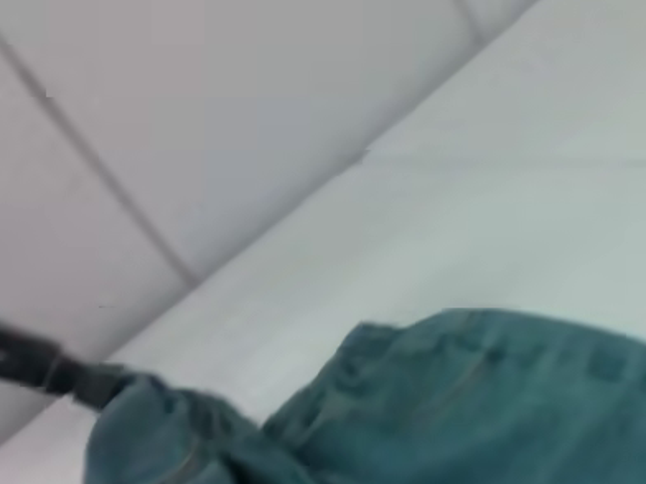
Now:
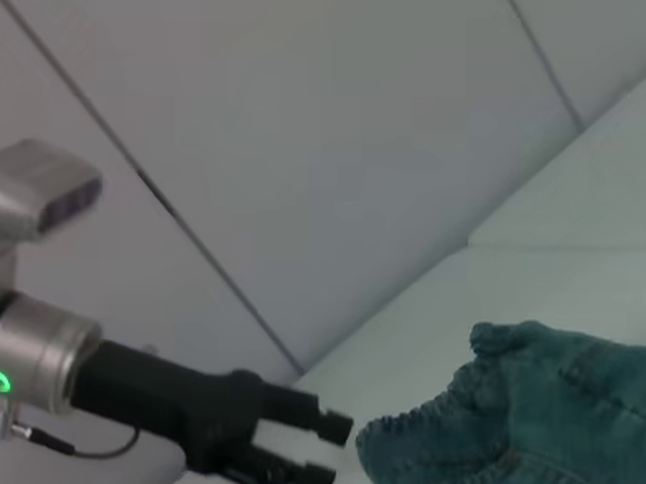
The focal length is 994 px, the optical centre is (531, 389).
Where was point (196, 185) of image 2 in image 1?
[81, 83]
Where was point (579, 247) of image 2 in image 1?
[472, 161]
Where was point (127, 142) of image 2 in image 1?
[9, 36]
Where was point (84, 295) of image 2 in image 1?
out of view
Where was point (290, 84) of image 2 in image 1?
out of view
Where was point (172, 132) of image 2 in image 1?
[55, 27]
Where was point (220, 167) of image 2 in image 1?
[105, 65]
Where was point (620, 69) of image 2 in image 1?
out of view
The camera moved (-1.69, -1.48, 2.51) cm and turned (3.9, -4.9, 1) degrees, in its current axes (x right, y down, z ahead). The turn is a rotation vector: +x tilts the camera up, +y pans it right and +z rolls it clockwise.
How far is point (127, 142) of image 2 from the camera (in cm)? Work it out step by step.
Match in image 1: (9, 36)
Lens distortion: small
With the camera's turn undone = (9, 36) rotated by (-3.9, 4.9, -1) degrees = (117, 131)
Parallax in y = 131 - 142 = -11 px
Pixels from centre = 131 - 389 = -258 px
Depth = (focal length * move down - pixels from centre * move ahead) / parallax = (994 * (-1.48) - (-258) * 2.51) / (-11) = (-1471.12 - (-647.58)) / (-11) = -823.54 / (-11) = 74.9 cm
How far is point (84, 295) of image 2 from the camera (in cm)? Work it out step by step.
Match in image 1: out of view, so can't triangulate
Estimated depth: about 74.7 cm
